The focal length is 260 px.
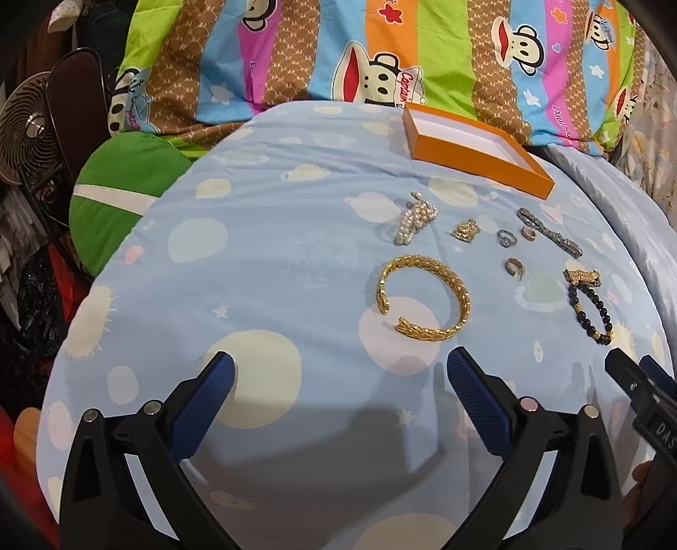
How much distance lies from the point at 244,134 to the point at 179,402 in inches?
13.35

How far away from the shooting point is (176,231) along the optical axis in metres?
0.177

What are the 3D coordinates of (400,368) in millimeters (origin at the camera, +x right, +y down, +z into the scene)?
(32, 48, 125)

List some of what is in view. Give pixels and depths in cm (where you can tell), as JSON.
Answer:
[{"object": "black bead bracelet", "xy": [590, 312]}, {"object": "silver watch band", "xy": [550, 232]}, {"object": "pearl strand", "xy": [414, 219]}, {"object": "gold bangle", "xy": [424, 298]}, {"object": "green cushion", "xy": [114, 186]}, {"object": "orange box", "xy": [470, 149], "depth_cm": 25.2}]

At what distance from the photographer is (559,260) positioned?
188 millimetres

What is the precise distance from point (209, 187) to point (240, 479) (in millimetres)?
234

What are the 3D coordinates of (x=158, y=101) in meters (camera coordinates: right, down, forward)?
(-0.370, -0.357, 0.350)

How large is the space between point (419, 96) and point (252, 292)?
605mm

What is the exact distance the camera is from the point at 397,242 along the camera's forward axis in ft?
0.599

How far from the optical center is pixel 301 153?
0.864 ft

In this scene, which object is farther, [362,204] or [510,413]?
[362,204]

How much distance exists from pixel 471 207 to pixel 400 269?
122 mm

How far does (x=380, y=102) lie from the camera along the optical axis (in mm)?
475

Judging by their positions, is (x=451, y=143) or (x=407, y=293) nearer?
(x=407, y=293)

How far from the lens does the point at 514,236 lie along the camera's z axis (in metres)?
0.202

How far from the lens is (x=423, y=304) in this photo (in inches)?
5.92

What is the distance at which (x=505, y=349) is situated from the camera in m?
0.132

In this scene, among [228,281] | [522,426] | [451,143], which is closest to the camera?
[522,426]
